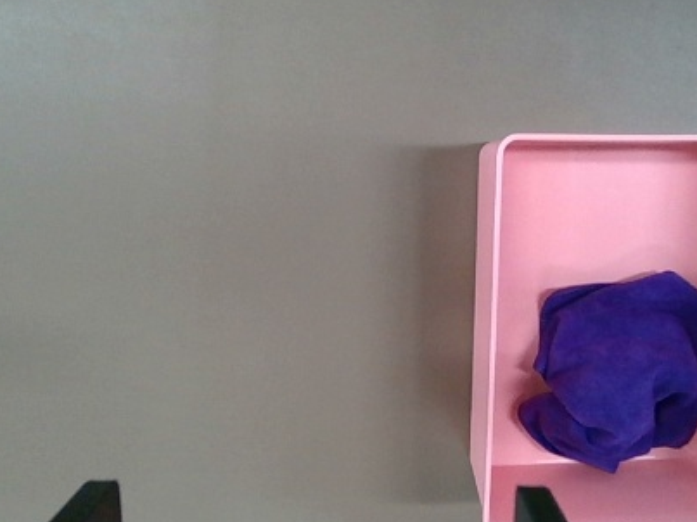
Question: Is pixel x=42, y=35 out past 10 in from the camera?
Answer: yes

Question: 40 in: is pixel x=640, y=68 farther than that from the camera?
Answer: no

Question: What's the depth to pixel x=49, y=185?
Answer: 22 in

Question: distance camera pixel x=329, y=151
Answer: 22 in

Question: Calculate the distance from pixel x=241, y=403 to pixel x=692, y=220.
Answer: 17 in

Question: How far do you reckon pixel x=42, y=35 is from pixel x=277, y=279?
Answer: 11 in

